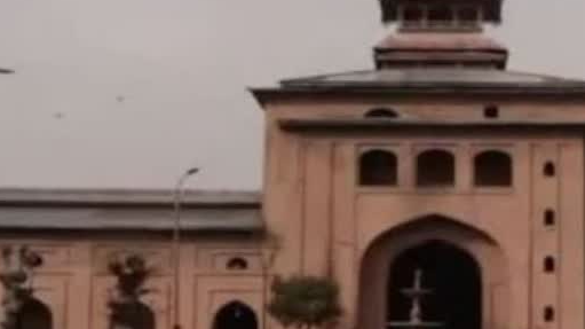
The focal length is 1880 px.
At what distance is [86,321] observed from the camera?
66.8 m

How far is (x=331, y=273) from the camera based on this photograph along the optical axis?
2553 inches

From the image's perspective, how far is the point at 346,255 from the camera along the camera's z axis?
65054 mm

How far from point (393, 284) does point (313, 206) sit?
12.9 ft

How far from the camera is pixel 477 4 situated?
244 ft

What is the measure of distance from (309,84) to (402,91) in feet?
11.0

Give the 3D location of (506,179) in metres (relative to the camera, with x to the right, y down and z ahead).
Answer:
(7.53, 0.53, 65.99)

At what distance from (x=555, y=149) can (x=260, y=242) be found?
10.9m

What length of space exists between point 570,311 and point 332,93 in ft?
37.6

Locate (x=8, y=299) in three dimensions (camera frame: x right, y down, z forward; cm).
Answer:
(-778, 371, 5238)

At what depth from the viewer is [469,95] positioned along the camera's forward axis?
219 ft

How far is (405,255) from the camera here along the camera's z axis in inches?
2627

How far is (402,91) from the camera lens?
66.6 meters

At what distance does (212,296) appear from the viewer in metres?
66.7

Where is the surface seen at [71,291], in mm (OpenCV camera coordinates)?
(-7811, 4500, 67422)

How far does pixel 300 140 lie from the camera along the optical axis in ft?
217

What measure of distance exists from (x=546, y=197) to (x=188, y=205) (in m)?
13.6

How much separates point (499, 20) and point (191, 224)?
16009 mm
